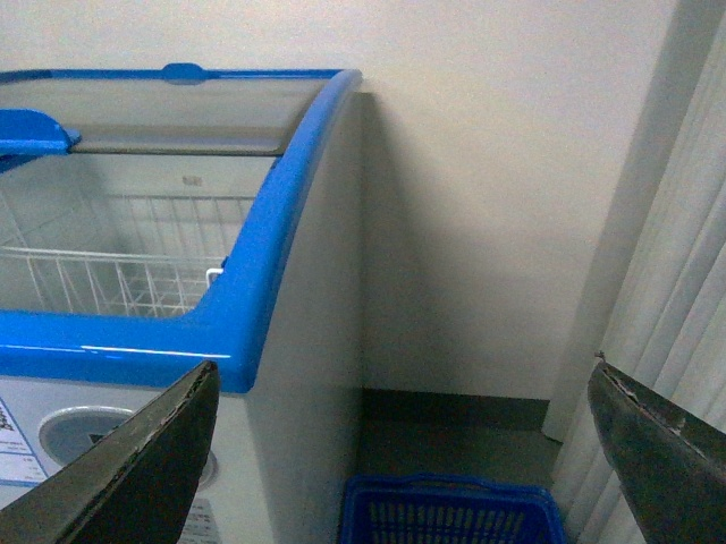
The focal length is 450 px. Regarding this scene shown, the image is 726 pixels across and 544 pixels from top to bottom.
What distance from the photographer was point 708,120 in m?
0.502

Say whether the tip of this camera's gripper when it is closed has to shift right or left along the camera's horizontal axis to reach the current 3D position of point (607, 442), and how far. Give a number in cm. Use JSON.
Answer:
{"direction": "right", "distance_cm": 4.3}

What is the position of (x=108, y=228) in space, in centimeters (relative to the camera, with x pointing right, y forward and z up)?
(-46.8, 82.4, 9.0)

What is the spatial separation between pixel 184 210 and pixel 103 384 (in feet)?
1.912

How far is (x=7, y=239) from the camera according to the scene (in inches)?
25.48

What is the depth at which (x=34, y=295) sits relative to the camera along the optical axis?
0.660 metres

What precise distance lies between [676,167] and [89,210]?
91.3cm

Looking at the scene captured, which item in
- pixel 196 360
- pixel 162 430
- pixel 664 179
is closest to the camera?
pixel 162 430

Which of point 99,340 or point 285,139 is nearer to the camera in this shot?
point 99,340

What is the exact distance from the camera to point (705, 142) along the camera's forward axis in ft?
1.650

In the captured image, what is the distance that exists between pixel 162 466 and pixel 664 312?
641 mm

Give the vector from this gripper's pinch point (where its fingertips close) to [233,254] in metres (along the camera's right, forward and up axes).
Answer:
(-0.095, 0.201, 0.038)

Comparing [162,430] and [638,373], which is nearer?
[162,430]

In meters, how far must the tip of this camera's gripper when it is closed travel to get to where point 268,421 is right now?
0.216

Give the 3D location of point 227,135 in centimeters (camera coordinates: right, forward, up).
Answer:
(-13.9, 45.9, 14.5)

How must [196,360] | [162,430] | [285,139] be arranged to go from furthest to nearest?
1. [285,139]
2. [196,360]
3. [162,430]

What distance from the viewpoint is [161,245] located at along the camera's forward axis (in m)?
0.840

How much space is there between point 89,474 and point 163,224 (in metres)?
0.824

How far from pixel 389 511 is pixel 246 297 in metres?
0.669

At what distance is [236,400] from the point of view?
253mm

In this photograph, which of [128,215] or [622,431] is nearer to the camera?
[622,431]

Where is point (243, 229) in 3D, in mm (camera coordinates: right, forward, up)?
(-86, 323, 34)

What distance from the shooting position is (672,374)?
0.554 metres

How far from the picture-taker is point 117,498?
0.217 feet

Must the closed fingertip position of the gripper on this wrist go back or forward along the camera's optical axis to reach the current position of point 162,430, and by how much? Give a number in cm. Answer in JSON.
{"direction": "back", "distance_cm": 2.4}

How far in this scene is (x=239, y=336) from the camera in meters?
0.248

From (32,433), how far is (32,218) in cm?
52.2
